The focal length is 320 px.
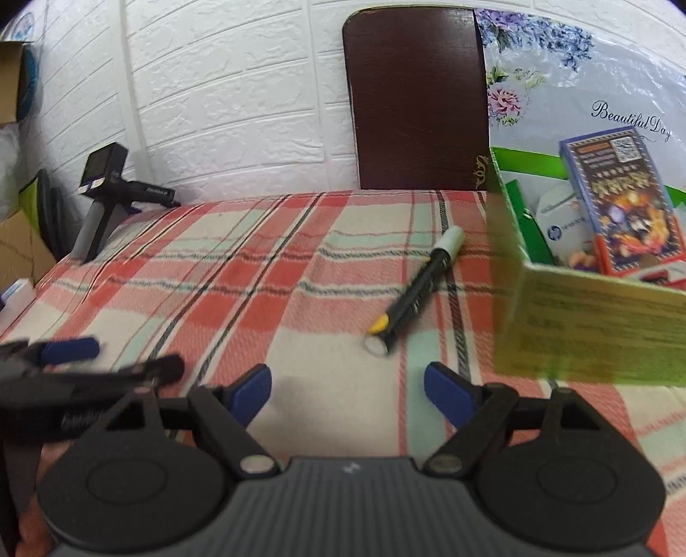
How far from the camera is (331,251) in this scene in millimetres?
268

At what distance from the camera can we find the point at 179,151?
431 mm

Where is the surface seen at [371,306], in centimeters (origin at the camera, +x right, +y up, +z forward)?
(1.3, -0.8, 20.4)

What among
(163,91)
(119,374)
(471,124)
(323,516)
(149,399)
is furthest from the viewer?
(163,91)

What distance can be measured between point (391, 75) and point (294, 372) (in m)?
0.35

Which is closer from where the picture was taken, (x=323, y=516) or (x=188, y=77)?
(x=323, y=516)

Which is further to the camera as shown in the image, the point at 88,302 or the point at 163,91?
the point at 163,91

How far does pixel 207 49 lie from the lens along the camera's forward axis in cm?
32.6

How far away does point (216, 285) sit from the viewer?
247 mm

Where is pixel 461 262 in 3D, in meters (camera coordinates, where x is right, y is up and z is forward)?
(0.083, 0.024, 0.231)

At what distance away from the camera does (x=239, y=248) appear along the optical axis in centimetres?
29.6

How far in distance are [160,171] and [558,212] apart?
571 millimetres

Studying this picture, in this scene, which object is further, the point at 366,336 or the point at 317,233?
the point at 317,233

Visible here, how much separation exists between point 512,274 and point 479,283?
7.8 centimetres

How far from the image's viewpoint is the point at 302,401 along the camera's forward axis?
15.1 centimetres

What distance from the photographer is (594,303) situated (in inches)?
4.16

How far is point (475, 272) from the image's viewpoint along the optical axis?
22.0 centimetres

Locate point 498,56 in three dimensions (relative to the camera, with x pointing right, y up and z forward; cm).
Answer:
(17.5, 28.3, 26.9)

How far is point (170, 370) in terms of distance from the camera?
0.15 m

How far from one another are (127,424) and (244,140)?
44.4 cm

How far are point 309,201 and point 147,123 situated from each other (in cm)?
34.3

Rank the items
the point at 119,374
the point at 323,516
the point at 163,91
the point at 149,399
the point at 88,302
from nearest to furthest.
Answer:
1. the point at 323,516
2. the point at 149,399
3. the point at 119,374
4. the point at 88,302
5. the point at 163,91

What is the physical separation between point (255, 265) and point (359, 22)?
1.061 ft
